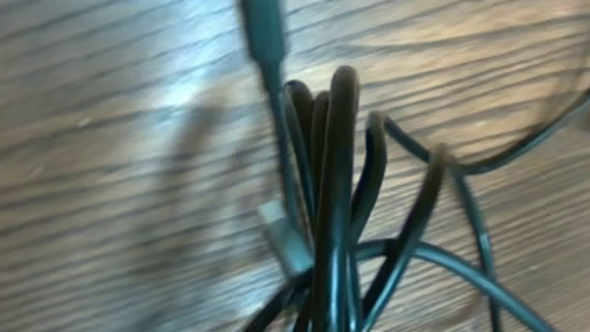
How far is pixel (x=84, y=236) from me, looking through this camera?
a: 387 millimeters
b: 116 millimeters
c: 173 millimeters
d: 259 millimeters
-> c
At what distance from the camera does pixel (x=18, y=28) appear?
a: 295 millimeters
b: 158 millimeters
-> b
Checking: how far is pixel (x=543, y=152) from my camera right now?
a: 223 millimeters
b: 776 millimeters
c: 416 millimeters
d: 120 millimeters
-> a
Say the depth of pixel (x=538, y=259).
a: 234 millimeters
b: 108 millimeters
-> a
Depth of pixel (x=543, y=7) from the viewer?
a: 209 millimeters
b: 113 millimeters
-> a
Estimate the camera's range to pixel (x=543, y=192).
a: 227 millimeters
b: 105 millimeters
-> a
